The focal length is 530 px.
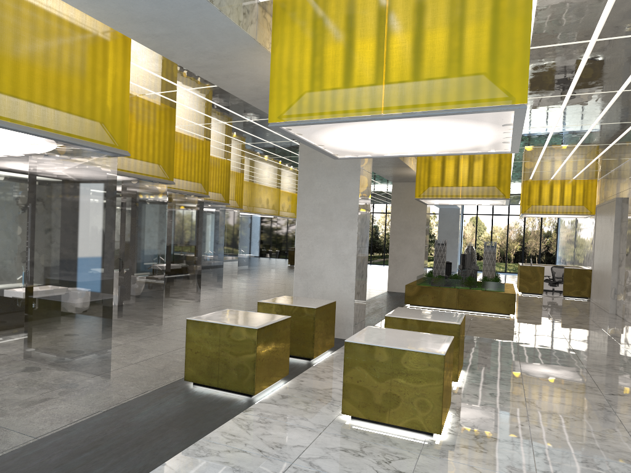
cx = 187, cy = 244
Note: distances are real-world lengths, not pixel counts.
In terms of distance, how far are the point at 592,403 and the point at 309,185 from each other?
7.52m

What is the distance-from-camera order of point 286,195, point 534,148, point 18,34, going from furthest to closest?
point 286,195, point 534,148, point 18,34

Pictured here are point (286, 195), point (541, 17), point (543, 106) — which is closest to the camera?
point (541, 17)

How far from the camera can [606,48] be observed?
342 inches

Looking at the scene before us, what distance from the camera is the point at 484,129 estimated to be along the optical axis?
7.10 meters

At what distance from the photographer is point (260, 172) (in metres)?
28.5

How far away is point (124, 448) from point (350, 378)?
3304 mm

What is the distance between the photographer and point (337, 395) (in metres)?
8.69

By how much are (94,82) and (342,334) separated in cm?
895

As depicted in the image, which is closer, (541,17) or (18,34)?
(18,34)

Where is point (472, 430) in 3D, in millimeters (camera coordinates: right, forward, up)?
(3936, 7292, -2584)

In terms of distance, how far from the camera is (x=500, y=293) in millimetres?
18755

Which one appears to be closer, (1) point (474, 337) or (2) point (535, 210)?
(1) point (474, 337)

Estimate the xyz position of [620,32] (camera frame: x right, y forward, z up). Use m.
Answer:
(6.61, 8.01, 3.23)

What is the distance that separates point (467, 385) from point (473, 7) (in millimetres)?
6605

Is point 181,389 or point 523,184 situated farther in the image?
point 523,184

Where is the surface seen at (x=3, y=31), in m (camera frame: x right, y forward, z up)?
(-2.34, 6.72, 2.73)

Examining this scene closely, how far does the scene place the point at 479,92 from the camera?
6.06 m

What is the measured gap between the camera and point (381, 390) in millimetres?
7196

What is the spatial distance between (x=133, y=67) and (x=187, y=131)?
22.3ft

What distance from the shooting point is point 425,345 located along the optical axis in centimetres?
728

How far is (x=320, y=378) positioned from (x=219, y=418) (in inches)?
119

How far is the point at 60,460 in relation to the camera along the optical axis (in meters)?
5.86
